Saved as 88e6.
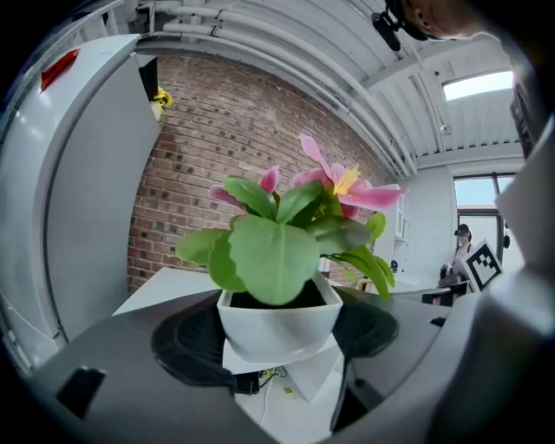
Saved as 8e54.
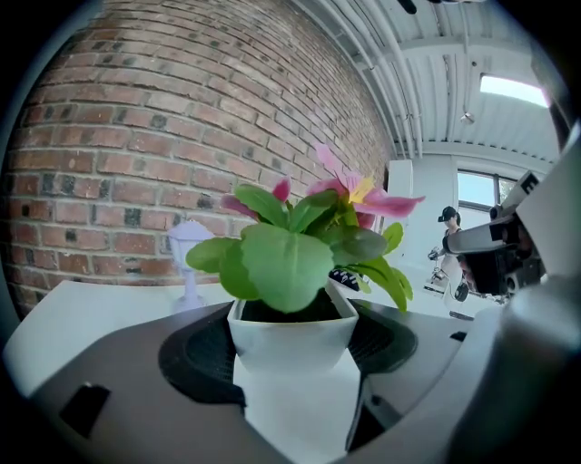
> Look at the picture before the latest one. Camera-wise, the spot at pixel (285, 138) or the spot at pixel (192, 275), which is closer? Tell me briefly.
It's the spot at pixel (192, 275).
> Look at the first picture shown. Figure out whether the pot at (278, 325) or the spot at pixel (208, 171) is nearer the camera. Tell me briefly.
The pot at (278, 325) is the nearer one.
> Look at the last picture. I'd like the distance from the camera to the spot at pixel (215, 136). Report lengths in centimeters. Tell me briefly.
Depth: 29.5 cm.
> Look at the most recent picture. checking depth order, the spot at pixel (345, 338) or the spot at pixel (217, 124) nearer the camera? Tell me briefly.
The spot at pixel (345, 338) sits closer.
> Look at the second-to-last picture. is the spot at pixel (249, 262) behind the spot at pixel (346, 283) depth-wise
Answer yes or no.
no
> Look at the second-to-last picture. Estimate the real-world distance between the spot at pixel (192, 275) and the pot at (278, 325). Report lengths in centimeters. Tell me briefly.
roughly 76.5 cm
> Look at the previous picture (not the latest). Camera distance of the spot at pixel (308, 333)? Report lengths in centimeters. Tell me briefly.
The depth is 6.3 cm.
